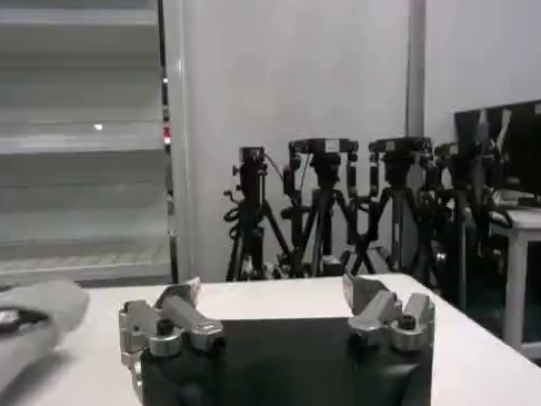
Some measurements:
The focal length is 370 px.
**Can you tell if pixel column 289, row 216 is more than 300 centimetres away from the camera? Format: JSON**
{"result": false}

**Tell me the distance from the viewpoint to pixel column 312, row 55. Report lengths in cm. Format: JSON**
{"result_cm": 168.7}

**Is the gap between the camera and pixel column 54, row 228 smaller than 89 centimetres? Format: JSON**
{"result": false}

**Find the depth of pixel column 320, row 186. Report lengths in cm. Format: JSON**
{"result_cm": 128.7}

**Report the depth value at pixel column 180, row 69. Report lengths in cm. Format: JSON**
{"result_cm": 149.4}

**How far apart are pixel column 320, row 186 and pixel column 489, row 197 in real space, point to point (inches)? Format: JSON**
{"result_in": 23.1}

